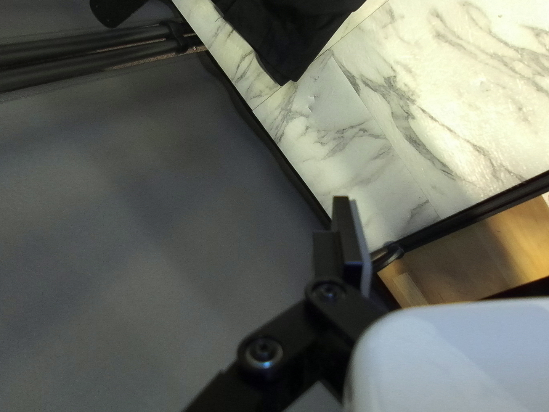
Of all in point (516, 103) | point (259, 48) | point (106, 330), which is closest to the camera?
point (106, 330)

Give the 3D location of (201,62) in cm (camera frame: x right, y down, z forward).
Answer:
(-11.5, -22.6, 67.7)

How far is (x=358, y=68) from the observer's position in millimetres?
586

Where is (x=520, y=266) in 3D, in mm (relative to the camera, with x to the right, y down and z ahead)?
(377, 93, 619)

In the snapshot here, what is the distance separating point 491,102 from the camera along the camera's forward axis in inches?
21.22

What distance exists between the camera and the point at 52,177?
0.408 m

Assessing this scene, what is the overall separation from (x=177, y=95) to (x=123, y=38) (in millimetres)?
95

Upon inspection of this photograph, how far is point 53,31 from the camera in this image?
0.489m

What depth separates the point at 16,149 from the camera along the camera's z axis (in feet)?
1.308

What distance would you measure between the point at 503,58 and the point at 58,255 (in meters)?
0.545

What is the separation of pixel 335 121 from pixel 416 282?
307mm

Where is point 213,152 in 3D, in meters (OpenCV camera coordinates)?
(-0.085, -0.075, 0.596)

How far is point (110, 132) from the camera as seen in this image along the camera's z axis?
0.485m

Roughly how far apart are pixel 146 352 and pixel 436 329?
359 mm

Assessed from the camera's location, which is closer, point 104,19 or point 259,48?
point 104,19

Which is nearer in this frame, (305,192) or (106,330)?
(106,330)

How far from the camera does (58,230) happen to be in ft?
1.266

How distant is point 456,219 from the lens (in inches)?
24.15

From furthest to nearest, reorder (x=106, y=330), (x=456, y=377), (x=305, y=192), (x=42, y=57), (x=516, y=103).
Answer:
(x=305, y=192), (x=516, y=103), (x=42, y=57), (x=106, y=330), (x=456, y=377)

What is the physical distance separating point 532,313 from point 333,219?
6.5 centimetres

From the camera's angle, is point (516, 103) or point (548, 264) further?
point (548, 264)

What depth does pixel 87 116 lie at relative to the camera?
1.555 feet
